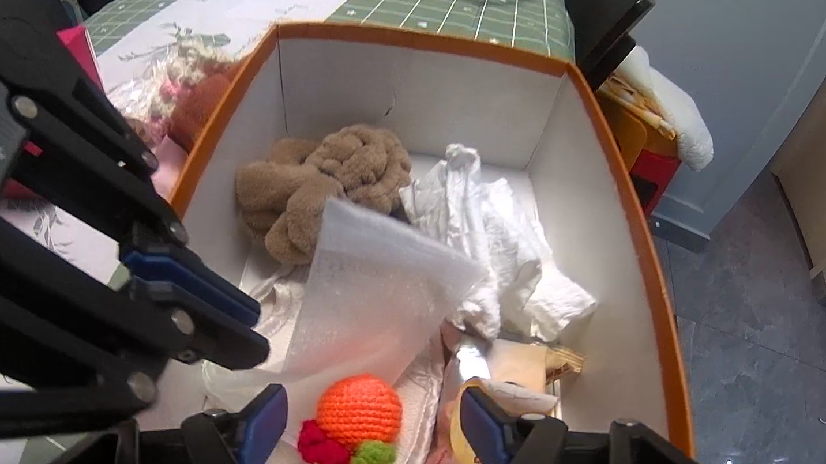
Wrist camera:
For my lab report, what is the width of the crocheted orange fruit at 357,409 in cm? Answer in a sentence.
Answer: The width across the crocheted orange fruit at 357,409 works out to 4.1 cm.
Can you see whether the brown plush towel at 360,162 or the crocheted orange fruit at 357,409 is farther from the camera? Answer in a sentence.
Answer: Of the brown plush towel at 360,162 and the crocheted orange fruit at 357,409, the more remote from the camera is the brown plush towel.
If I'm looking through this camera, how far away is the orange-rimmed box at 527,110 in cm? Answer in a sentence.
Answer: The picture puts the orange-rimmed box at 527,110 at a depth of 29.7 cm.
